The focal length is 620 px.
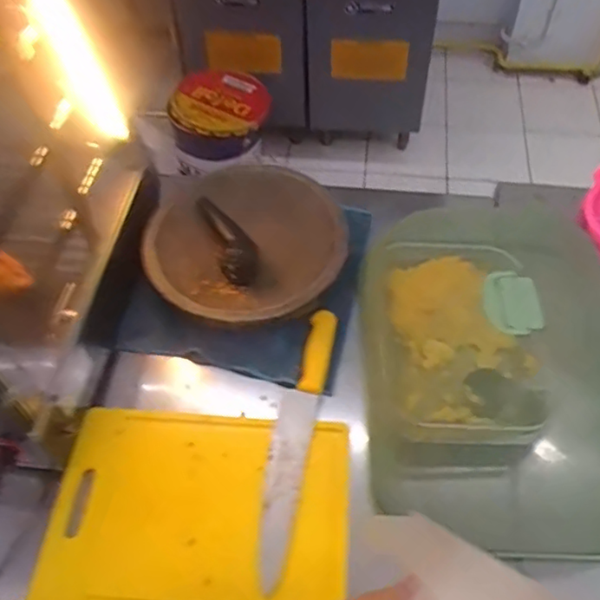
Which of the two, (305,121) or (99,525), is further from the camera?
(305,121)

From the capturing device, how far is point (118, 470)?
0.78 meters

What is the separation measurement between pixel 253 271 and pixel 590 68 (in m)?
2.20

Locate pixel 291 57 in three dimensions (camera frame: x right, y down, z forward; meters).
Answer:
(-0.026, -0.751, 1.935)

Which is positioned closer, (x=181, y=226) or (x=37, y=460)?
(x=37, y=460)

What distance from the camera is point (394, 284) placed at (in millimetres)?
881

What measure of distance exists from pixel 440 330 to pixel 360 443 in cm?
22.8

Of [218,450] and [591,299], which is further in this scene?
[591,299]

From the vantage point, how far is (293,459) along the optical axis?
77.4 centimetres

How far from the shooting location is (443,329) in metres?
0.91

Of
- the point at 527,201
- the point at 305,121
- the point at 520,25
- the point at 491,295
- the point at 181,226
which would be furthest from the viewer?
the point at 520,25

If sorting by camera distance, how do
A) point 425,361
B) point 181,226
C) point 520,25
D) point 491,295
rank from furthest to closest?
point 520,25 → point 181,226 → point 425,361 → point 491,295

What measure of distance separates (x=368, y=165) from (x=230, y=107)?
611 mm

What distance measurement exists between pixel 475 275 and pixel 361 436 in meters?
0.29

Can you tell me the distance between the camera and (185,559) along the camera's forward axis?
72.2 cm

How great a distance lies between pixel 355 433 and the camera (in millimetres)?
796

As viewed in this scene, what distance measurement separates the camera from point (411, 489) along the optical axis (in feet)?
2.45

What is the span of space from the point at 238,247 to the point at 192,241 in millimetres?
68

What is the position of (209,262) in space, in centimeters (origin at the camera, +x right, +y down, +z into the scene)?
(-12.9, -5.4, 88.9)

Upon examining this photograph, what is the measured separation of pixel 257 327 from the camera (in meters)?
0.89

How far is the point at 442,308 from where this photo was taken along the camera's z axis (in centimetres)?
90.7

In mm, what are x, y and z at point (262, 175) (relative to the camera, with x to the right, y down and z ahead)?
(-57, -188, 945)

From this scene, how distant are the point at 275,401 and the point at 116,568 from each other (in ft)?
0.90
